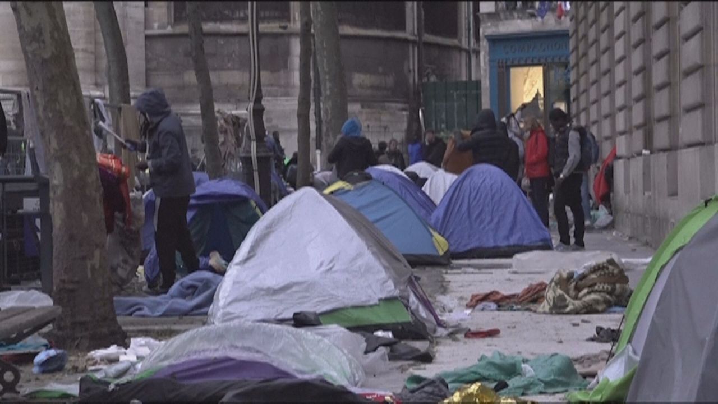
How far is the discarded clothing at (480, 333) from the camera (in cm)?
1075.8
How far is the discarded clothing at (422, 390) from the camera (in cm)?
761.7
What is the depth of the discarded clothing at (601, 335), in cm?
1037.5
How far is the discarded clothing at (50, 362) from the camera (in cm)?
923.4
